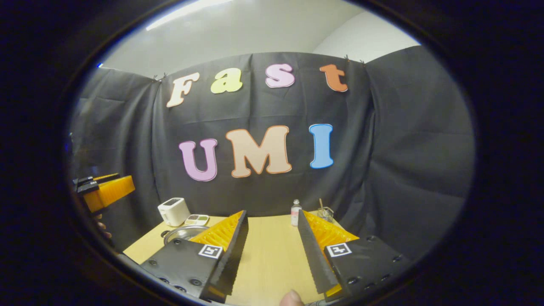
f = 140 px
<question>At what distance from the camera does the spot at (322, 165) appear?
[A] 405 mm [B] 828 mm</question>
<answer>B</answer>
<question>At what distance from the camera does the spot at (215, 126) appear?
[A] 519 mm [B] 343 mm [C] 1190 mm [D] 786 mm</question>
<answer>D</answer>
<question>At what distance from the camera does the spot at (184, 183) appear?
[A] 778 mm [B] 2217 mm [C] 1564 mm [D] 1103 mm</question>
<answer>A</answer>
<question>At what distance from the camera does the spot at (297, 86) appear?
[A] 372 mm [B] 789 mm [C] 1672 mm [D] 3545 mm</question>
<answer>B</answer>
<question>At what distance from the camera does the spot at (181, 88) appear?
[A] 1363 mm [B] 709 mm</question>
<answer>B</answer>
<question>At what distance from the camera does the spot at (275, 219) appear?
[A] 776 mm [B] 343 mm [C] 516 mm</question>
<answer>A</answer>
